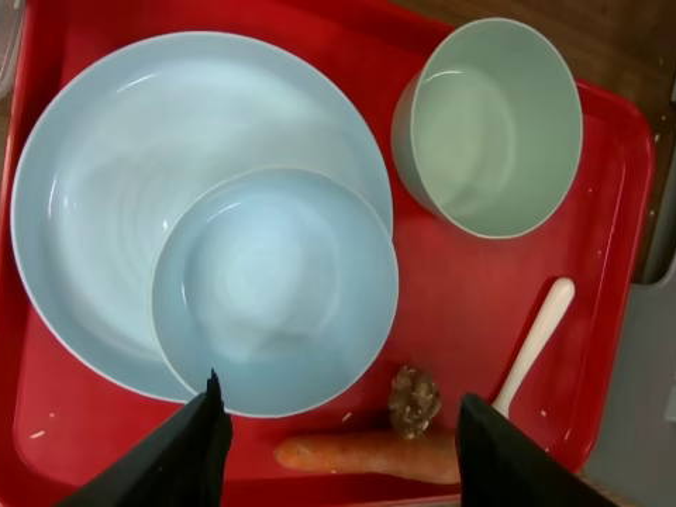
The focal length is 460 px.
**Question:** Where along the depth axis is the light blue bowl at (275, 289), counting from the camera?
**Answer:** approx. 26.3cm

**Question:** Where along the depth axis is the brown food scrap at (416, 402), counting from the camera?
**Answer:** approx. 28.7cm

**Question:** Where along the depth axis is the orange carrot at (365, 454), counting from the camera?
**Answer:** approx. 27.8cm

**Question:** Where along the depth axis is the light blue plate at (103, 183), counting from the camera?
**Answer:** approx. 22.5cm

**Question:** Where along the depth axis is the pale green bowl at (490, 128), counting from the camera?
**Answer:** approx. 30.7cm

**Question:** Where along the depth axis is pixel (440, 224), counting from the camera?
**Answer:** approx. 30.2cm

